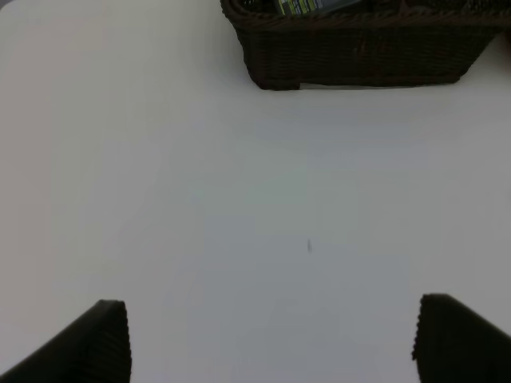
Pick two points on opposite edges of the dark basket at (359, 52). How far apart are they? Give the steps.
True span ≈ 24.8 cm
Opposite edges: (241, 45), (487, 45)
Apparent span = 487 − 241 = 246 px
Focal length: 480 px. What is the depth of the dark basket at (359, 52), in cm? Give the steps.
Depth = focal length × true span ÷ apparent span = 480 × 24.8 ÷ 246 = 48.4 cm
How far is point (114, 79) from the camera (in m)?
0.536
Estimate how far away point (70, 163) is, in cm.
46.6
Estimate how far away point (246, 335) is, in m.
0.373
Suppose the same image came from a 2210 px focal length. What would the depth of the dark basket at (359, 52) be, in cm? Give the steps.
Depth = focal length × true span ÷ apparent span = 2210 × 24.8 ÷ 246 = 222.8 cm
